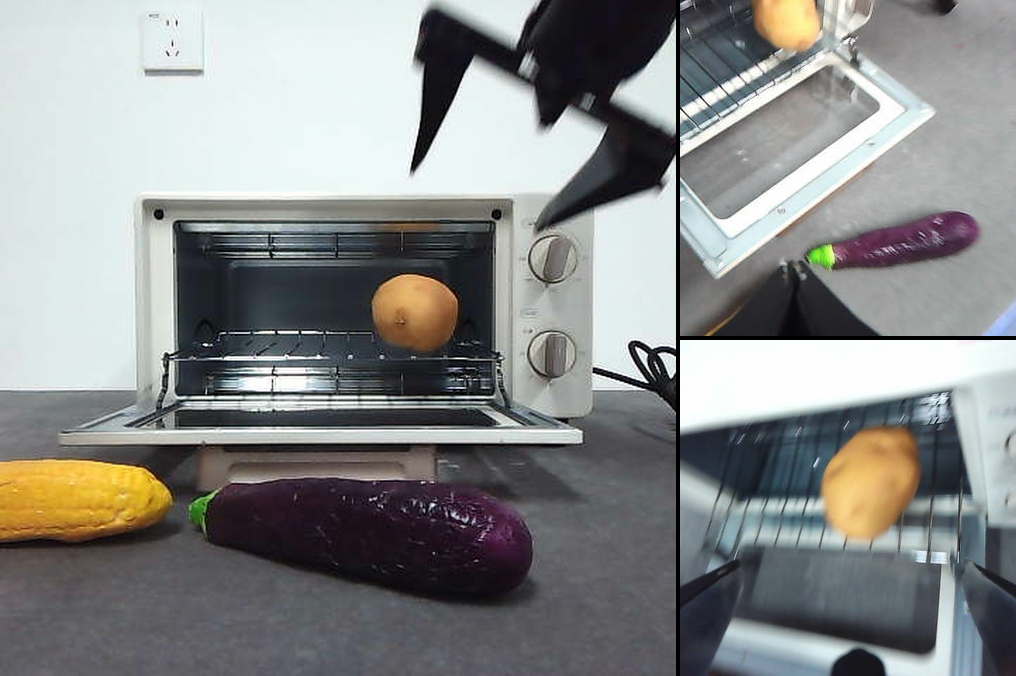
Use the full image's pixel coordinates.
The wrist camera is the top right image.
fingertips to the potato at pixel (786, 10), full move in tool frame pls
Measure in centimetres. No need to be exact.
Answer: left by 1, up by 7 and forward by 40
